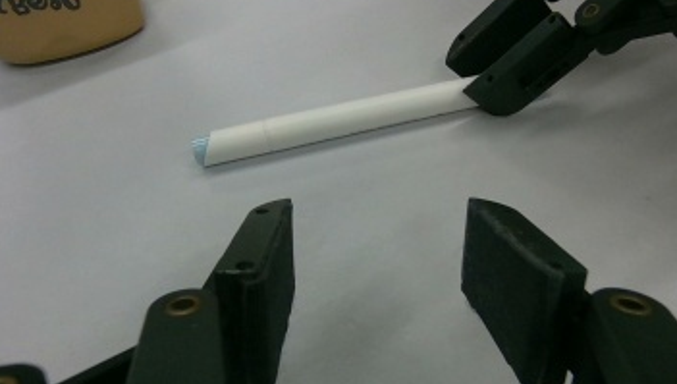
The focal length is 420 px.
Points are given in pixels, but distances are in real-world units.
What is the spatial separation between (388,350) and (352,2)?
185 millimetres

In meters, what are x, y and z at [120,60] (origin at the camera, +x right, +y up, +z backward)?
(-0.107, 0.065, -0.207)

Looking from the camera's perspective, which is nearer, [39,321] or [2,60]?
[39,321]

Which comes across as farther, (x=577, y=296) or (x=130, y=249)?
(x=130, y=249)

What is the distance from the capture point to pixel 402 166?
6.27 inches

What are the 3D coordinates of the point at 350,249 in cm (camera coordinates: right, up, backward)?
(0.4, -1.9, -13.9)

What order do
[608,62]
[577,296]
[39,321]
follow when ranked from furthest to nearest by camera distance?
[608,62]
[39,321]
[577,296]

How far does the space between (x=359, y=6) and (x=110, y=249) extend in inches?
6.76

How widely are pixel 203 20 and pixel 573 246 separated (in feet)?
0.678

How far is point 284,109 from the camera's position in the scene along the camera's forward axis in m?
0.181

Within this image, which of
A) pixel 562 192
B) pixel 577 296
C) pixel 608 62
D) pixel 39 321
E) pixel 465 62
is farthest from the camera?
pixel 608 62

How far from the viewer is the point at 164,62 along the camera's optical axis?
0.205m

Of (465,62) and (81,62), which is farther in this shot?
(81,62)

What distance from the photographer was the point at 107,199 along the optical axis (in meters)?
0.156

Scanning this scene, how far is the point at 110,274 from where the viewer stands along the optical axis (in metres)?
0.137

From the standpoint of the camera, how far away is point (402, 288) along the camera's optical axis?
130 millimetres

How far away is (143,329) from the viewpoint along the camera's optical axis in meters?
0.065

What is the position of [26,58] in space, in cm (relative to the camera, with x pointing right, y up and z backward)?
(-14.7, 6.3, -19.8)

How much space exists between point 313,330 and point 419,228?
4.9 centimetres

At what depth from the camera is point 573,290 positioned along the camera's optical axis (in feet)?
0.201

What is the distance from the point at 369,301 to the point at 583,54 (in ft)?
0.362

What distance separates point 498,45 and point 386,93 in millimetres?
49

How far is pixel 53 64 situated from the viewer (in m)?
0.208
